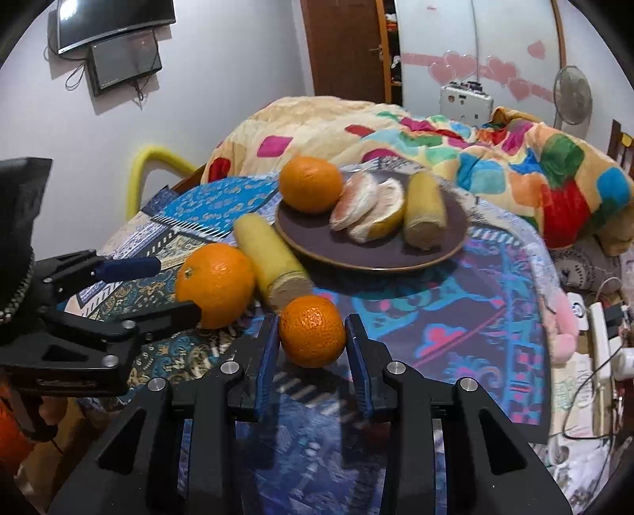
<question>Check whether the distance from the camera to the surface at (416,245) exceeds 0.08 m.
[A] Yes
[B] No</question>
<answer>[A]</answer>
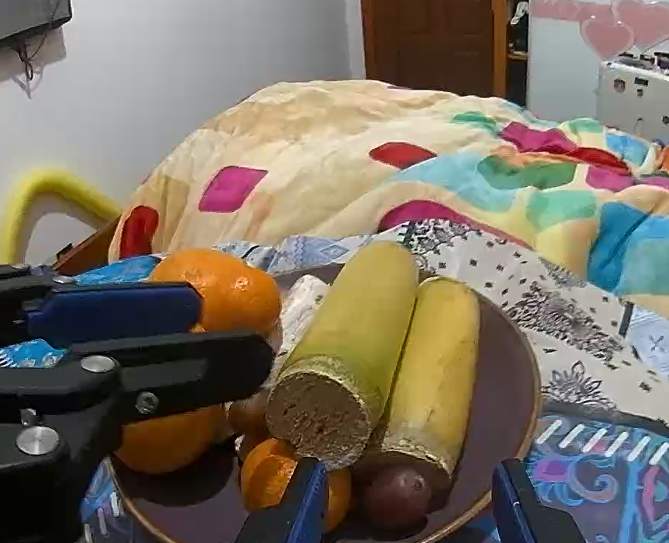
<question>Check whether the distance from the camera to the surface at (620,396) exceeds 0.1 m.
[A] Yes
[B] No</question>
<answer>[A]</answer>
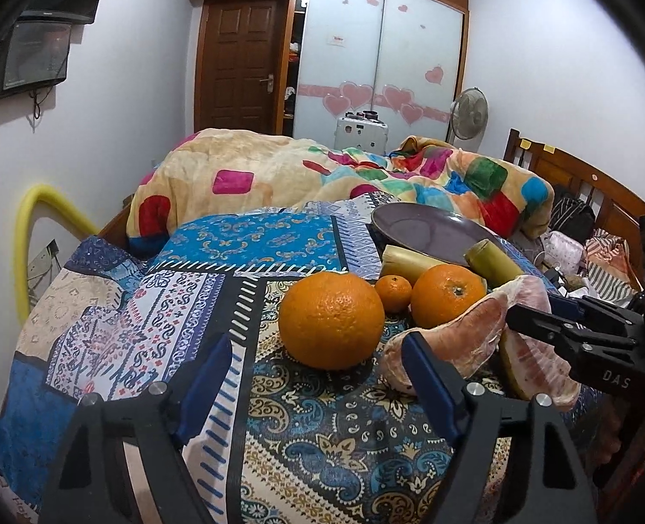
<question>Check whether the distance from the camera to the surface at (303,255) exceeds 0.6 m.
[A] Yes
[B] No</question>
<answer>[B]</answer>
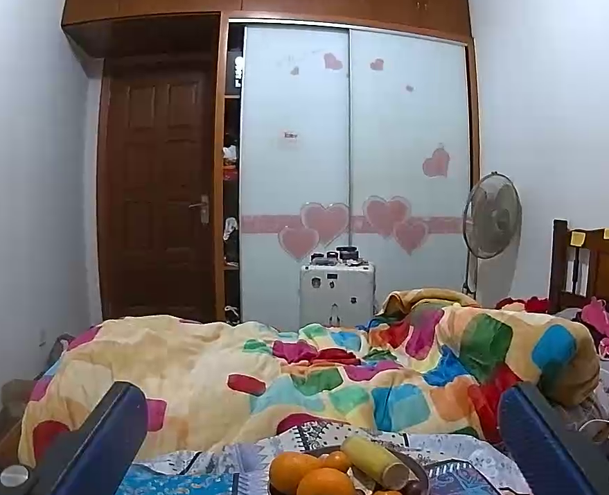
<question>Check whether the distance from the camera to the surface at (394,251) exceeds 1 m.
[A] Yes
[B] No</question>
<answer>[A]</answer>
